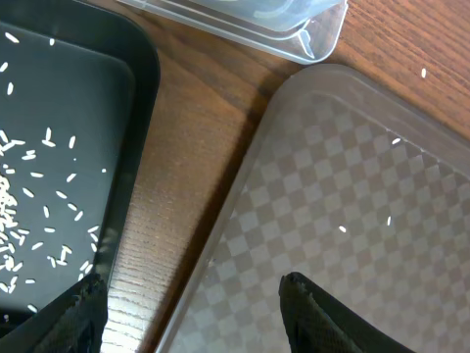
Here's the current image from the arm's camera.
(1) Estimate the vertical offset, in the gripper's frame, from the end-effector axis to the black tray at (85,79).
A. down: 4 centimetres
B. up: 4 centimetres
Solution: B
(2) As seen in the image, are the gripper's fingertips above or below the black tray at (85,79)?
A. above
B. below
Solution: B
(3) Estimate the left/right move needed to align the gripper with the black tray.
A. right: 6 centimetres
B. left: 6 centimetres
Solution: B
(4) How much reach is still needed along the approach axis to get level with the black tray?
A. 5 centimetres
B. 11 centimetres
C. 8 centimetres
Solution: B
